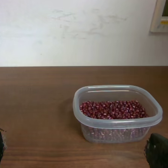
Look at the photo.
Q: How much is the distance from the beans at x=113, y=109 to pixel x=144, y=144?
A: About 8.9 centimetres.
Q: How much is the distance from pixel x=43, y=64 to pixel x=98, y=126?
A: About 43.6 centimetres.
Q: How much is the distance from pixel x=25, y=91 to pixel x=165, y=126?
A: About 37.7 centimetres.
